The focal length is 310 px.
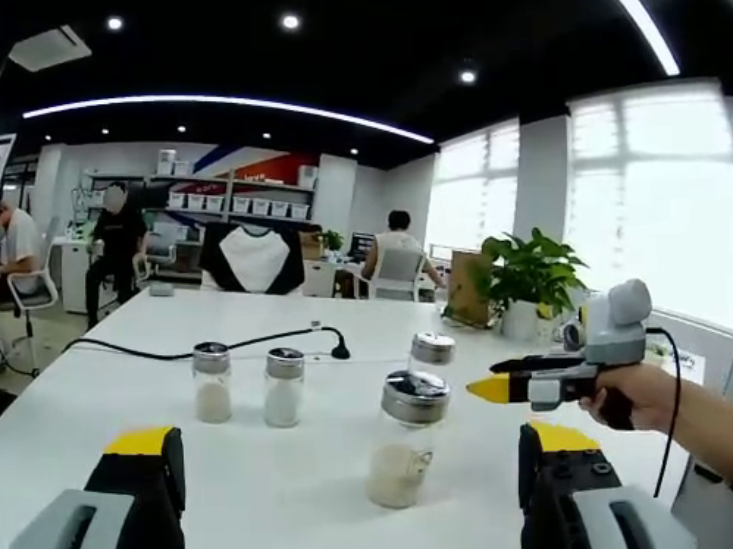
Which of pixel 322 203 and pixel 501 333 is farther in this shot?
pixel 322 203

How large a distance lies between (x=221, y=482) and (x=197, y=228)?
4896 millimetres

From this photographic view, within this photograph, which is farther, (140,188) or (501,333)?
(140,188)

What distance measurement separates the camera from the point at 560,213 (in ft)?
7.497

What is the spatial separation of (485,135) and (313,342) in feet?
11.838

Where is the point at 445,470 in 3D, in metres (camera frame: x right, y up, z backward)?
(0.087, -0.207, -0.274)

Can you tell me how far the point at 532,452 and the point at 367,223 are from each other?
533.9 centimetres

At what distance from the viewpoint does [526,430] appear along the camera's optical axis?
0.096 m

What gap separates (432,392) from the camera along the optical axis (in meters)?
0.217

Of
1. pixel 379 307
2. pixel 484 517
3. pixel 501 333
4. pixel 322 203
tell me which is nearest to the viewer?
pixel 484 517

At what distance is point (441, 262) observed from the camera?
12.580 ft

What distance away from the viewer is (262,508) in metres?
0.189

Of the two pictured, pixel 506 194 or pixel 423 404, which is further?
pixel 506 194

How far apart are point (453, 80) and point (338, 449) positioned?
3.433m

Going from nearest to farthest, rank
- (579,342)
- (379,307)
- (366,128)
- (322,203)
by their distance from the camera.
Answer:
(579,342) → (379,307) → (366,128) → (322,203)

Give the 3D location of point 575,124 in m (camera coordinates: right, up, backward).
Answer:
(1.908, 1.407, -2.099)

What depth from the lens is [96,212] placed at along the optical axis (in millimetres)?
3748

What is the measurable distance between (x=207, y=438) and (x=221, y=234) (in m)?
1.055

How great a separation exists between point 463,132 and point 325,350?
386.5 centimetres

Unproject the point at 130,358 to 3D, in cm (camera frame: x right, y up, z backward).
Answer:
(-38.5, -13.1, -38.1)

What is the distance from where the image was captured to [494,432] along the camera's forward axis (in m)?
0.356

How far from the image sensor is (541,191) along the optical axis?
248.2cm

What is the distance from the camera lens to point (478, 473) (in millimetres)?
268
